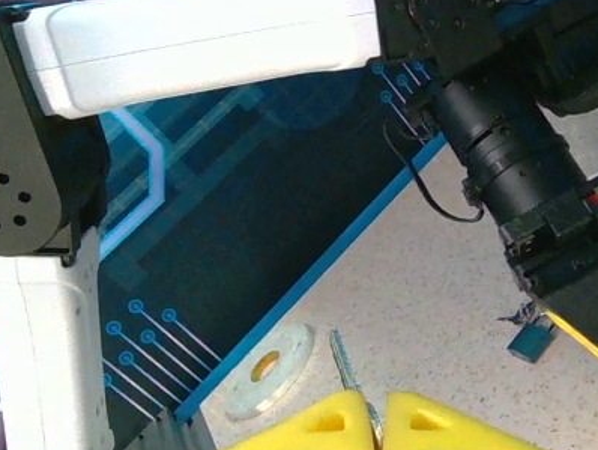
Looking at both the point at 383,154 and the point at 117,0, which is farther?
the point at 383,154

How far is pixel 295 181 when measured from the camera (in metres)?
0.828

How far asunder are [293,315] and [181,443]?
196mm

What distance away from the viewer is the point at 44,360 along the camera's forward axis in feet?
1.231

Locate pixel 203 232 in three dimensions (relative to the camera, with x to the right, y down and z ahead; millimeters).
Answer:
(-123, 9, 796)

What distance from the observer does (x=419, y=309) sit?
1.797 feet

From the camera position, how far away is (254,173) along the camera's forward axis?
2.650 ft

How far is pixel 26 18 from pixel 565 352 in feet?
1.224

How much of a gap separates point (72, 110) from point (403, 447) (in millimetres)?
288

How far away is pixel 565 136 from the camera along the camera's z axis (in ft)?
1.928

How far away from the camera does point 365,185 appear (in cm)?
86.2

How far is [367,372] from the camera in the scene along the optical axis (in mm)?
532

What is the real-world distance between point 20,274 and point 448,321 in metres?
0.328

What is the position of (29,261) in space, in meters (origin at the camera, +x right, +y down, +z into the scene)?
(-0.147, 0.019, 0.342)

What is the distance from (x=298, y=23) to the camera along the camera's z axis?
0.300m

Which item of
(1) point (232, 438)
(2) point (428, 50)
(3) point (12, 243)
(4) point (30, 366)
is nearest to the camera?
(2) point (428, 50)

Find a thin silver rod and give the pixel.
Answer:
(344, 366)

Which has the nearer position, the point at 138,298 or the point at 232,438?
the point at 232,438
